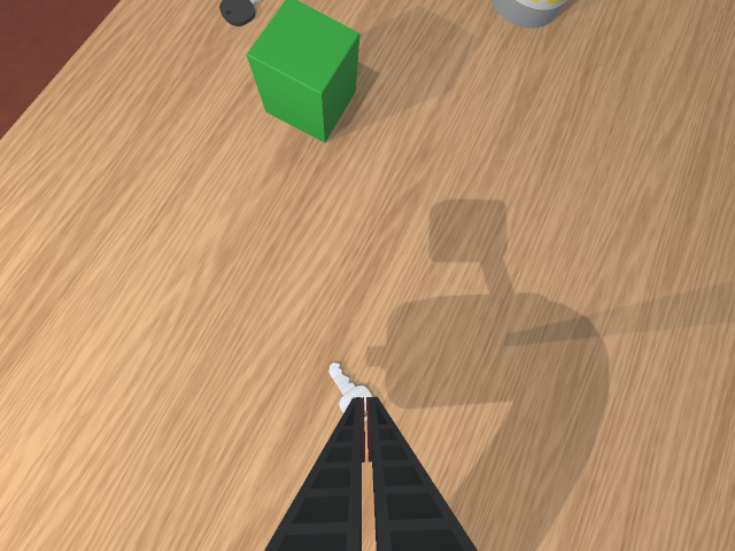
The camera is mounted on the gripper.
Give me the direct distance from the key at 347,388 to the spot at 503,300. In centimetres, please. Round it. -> 12 centimetres.
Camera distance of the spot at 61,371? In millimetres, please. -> 178 millimetres.
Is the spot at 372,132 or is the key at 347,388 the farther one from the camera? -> The spot at 372,132.
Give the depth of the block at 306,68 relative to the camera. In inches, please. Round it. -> 7 inches.
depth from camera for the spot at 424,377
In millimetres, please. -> 198 millimetres.
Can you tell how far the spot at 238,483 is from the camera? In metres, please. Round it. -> 0.18 metres.
